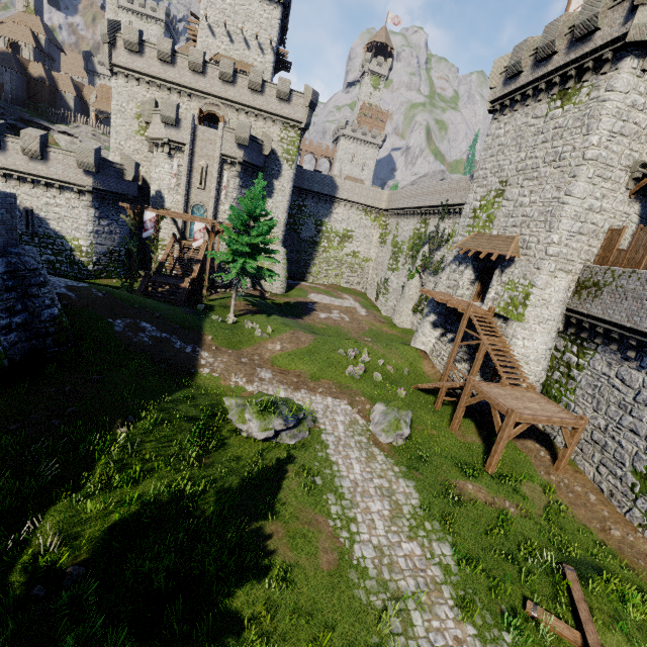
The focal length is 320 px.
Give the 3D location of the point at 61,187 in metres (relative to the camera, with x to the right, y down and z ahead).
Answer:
(-23.18, -12.01, 28.58)

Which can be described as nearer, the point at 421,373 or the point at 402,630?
the point at 402,630

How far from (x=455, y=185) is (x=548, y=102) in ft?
41.1

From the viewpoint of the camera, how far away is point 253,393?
57.1 ft

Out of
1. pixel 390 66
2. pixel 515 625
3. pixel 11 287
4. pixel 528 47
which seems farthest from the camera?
pixel 390 66

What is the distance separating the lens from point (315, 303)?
39312 millimetres

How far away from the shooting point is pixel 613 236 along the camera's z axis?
17.6 metres

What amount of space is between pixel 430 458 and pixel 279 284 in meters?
29.7

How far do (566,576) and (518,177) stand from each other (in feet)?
69.2

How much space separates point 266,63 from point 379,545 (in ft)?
179

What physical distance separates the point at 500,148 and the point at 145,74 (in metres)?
34.7

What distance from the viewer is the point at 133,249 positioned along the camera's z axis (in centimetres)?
2600

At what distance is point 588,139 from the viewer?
16703mm

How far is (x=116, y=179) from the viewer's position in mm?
30000

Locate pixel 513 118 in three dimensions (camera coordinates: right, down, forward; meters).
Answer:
(13.03, -14.07, 22.23)

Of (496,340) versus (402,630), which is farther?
(496,340)

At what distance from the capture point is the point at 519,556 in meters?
11.1

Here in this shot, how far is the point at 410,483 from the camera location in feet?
43.2

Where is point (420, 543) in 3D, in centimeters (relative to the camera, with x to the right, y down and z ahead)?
(319, 726, 1068)

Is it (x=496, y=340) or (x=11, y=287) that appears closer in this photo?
(x=11, y=287)

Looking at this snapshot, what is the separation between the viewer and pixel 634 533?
1269 cm

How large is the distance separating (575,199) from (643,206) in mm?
4482

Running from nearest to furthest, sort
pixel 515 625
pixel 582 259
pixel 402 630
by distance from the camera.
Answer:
pixel 402 630 < pixel 515 625 < pixel 582 259
